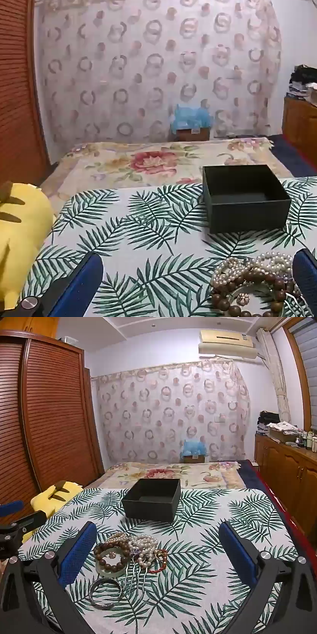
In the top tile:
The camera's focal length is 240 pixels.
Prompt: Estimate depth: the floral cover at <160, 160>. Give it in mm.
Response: The floral cover at <160, 160> sits about 1326 mm away.

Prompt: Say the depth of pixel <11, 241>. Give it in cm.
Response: Estimated at 48.8 cm.

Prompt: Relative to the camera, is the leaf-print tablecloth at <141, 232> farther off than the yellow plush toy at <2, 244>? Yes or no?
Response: No

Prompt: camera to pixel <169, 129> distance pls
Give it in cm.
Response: Depth: 225.7 cm.

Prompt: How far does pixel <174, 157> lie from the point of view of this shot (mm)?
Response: Around 1339 mm.

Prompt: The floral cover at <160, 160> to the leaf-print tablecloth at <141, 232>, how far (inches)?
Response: My estimate is 38.2 in.

